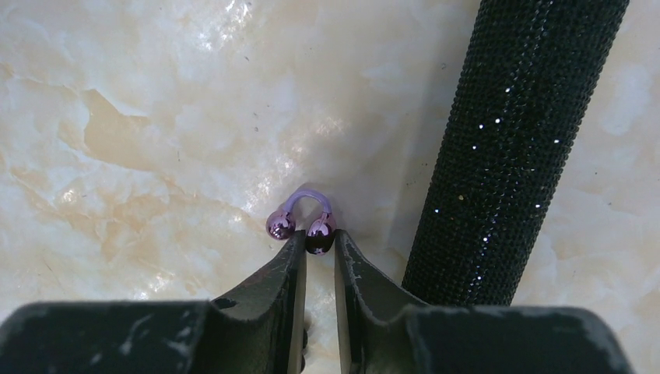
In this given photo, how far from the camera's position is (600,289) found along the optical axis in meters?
0.148

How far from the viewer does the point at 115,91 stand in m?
0.145

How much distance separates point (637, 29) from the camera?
12.4 cm

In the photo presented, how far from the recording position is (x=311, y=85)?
0.138m

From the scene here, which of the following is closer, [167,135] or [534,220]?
[534,220]

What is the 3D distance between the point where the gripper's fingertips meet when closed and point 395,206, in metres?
0.035

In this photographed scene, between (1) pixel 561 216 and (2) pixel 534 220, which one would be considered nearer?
(2) pixel 534 220

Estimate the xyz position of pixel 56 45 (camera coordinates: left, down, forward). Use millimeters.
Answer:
(118, -62, 143)

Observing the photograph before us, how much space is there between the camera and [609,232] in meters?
0.142

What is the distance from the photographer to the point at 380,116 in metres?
0.138

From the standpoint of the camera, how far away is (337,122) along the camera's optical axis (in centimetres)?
14.1

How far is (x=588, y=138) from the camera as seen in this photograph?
0.134m

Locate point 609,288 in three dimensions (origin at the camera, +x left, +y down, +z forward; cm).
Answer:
(-12.4, 4.4, 14.8)

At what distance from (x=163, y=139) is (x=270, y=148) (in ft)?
0.159

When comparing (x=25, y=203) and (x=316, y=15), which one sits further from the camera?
(x=25, y=203)

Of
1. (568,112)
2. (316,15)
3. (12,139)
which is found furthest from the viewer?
(12,139)

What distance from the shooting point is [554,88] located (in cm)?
9.4

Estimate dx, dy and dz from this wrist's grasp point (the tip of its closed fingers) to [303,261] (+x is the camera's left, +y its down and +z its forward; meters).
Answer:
(0.004, 0.002, -0.042)

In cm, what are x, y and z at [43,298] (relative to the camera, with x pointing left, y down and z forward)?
(15.0, 5.7, 17.4)

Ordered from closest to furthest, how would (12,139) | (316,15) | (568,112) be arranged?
1. (568,112)
2. (316,15)
3. (12,139)

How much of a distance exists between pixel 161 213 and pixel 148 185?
0.014 metres

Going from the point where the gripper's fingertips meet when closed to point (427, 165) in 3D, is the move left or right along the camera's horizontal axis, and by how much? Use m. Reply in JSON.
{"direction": "right", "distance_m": 0.045}

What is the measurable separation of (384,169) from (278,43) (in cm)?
6.8

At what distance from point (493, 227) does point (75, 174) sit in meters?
0.179

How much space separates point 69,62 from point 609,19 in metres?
0.196

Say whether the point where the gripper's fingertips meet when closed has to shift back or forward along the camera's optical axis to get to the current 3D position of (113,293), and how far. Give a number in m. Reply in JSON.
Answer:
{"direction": "forward", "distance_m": 0.021}

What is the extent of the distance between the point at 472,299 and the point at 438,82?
8.2 centimetres
